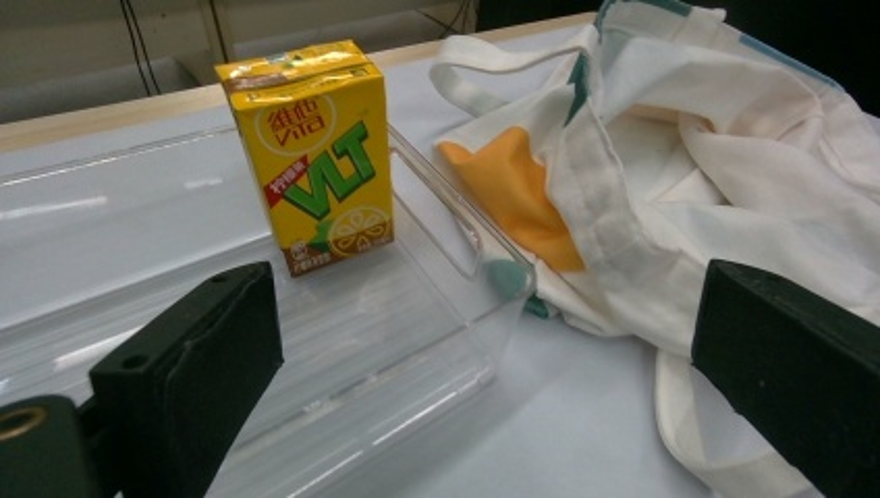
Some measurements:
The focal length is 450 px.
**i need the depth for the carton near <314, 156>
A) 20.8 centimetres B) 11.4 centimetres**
A

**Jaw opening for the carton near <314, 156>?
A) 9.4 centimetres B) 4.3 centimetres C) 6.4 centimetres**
C

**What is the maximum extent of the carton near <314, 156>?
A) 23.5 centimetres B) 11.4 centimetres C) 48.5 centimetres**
B

